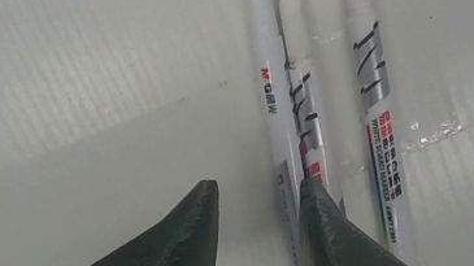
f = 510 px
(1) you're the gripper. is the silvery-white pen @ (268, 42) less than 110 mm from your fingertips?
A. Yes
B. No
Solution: A.
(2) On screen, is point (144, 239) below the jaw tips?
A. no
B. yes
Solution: B.
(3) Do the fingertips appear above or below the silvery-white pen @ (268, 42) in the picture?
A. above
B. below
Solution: B.
